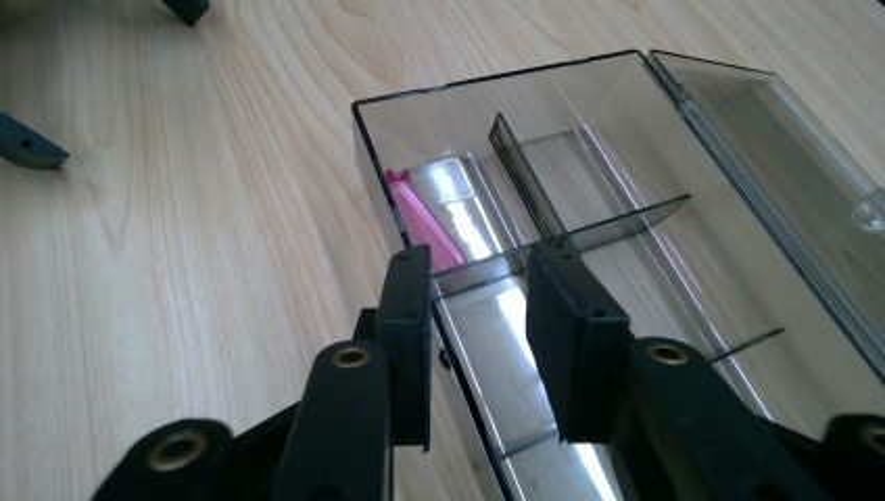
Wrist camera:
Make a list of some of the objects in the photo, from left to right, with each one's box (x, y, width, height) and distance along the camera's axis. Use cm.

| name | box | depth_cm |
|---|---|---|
| clear plastic organizer box | [353, 52, 532, 447] | 18.8 |
| pink plastic object | [384, 169, 84, 102] | 18.1 |

